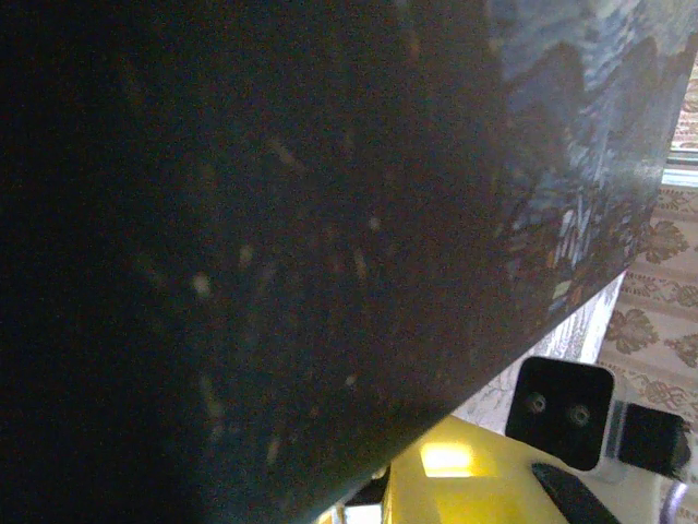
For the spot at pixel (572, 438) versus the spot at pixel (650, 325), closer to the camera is the spot at pixel (572, 438).
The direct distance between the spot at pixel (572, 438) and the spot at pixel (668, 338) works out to 54.8 cm.
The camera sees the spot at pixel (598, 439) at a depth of 16.0 cm.
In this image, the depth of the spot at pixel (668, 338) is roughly 58.5 cm.
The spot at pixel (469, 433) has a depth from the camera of 7.3 cm.
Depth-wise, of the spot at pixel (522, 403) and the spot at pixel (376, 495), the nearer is the spot at pixel (376, 495).
